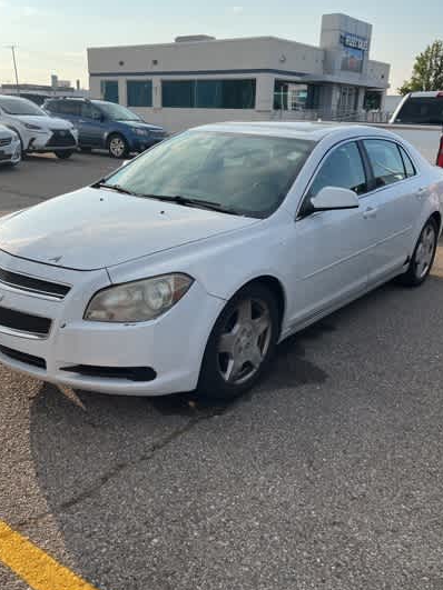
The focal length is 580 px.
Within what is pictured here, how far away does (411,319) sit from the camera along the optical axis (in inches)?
201

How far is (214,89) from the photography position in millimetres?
33071

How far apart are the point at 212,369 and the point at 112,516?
1000 mm

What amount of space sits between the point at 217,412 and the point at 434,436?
4.03 ft

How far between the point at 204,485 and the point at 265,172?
2.19 meters

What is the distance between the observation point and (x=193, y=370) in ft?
10.3

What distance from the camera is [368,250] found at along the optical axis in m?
4.71

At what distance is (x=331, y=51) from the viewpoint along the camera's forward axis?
121 ft

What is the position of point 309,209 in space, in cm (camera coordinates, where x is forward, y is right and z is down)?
(390, 59, -57)

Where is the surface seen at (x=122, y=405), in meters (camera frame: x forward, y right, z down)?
(3.41, -0.58, 0.65)

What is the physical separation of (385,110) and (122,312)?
165 feet

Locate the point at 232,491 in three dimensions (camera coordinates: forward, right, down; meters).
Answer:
(2.73, 0.05, 0.93)

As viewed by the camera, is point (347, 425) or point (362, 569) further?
point (347, 425)

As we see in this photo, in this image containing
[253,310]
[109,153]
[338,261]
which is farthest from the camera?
[109,153]

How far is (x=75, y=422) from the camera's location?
10.5 feet

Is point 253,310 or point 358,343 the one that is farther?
point 358,343

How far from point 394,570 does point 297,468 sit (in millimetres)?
716

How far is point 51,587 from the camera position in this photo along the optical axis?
2151 mm

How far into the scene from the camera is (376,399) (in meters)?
3.66

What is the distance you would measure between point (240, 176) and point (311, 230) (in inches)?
24.9

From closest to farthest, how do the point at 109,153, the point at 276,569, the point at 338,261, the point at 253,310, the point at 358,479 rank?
1. the point at 276,569
2. the point at 358,479
3. the point at 253,310
4. the point at 338,261
5. the point at 109,153

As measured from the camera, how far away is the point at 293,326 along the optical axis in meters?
3.97
